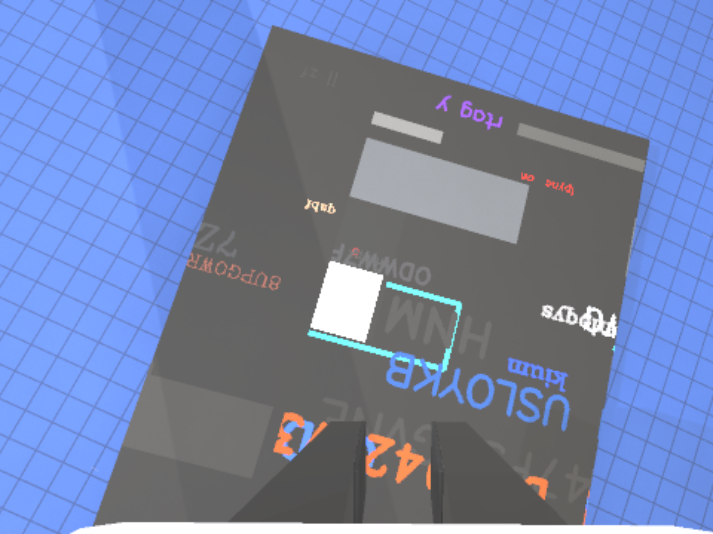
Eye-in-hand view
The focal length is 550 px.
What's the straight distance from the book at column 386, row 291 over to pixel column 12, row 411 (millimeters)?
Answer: 141
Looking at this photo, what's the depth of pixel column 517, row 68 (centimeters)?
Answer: 24.4
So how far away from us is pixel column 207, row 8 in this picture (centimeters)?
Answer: 24.3
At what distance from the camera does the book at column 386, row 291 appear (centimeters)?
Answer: 20.9
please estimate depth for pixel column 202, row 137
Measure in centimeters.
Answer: 23.1
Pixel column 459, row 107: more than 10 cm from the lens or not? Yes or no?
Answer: yes
